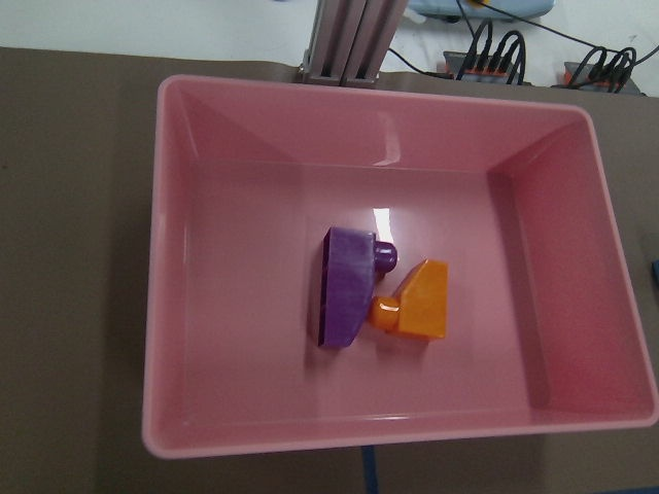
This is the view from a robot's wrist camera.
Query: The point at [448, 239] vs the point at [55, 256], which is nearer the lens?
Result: The point at [55, 256].
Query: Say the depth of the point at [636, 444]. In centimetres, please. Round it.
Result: 41 centimeters.
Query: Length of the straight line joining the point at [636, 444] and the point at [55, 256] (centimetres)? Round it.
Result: 50 centimeters.
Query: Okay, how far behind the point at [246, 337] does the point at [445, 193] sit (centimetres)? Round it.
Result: 7 centimeters.
